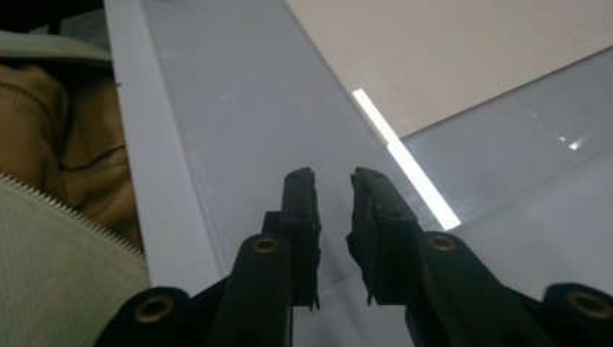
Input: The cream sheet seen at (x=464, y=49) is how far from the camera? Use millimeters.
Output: 184
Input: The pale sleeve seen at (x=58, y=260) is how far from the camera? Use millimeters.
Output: 142
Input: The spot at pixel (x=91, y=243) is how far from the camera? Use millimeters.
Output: 153
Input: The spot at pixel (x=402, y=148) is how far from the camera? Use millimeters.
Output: 160
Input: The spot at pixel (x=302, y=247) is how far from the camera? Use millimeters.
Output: 73
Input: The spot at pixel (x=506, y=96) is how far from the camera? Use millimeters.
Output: 168
